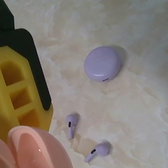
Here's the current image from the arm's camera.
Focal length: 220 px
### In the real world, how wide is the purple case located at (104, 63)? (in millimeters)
A gripper closing on the purple case located at (104, 63) needs an opening of about 48 mm.

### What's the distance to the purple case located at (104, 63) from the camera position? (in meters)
Seen from the camera, the purple case located at (104, 63) lies at a depth of 0.286 m.

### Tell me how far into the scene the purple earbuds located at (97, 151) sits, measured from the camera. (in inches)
The z-distance from the camera to the purple earbuds located at (97, 151) is 10.4 in.

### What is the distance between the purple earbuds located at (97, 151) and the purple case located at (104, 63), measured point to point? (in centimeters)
From the purple earbuds located at (97, 151) to the purple case located at (104, 63) it is 11.3 cm.

